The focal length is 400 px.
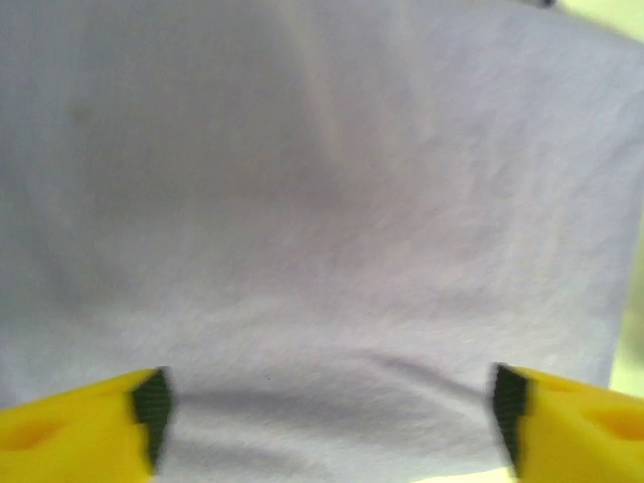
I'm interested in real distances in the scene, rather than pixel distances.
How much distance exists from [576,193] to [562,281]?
52mm

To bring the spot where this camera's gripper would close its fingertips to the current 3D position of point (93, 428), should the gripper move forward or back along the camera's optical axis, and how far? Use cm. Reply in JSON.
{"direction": "back", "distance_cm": 2.7}

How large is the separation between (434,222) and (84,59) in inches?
5.95

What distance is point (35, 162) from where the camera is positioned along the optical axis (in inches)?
4.81

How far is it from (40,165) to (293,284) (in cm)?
9.4

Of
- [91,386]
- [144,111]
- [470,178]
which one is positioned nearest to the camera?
[91,386]

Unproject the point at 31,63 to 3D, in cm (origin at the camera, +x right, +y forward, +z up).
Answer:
(-8.9, 12.0, 5.4)

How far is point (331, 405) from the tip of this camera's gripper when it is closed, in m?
0.086

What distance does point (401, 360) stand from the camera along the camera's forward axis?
185mm

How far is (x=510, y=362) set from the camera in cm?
21.6

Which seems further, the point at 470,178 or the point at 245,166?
the point at 470,178

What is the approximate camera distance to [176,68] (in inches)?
5.38

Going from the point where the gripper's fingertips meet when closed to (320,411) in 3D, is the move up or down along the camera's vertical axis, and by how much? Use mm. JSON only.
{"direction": "down", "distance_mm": 38}

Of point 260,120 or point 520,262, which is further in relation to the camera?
point 520,262

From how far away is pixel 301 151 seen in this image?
0.156 metres

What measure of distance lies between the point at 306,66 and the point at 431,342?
5.37 inches

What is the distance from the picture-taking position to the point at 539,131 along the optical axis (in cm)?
21.3

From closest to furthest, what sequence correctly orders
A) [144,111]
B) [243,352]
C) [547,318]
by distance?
[144,111] < [243,352] < [547,318]

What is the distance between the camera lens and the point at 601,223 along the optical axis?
241mm

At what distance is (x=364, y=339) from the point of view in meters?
0.176

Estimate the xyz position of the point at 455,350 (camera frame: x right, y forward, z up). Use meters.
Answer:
(0.067, 0.198, -0.055)

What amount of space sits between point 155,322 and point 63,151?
6.4cm

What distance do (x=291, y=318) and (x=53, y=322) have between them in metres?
0.082

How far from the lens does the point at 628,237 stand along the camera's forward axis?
10.00 inches

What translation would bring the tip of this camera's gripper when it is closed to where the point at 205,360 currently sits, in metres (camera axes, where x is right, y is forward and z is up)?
(-0.045, 0.055, -0.010)

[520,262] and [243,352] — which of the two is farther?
[520,262]

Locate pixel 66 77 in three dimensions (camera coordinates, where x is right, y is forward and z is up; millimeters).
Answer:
(-81, 124, 52)
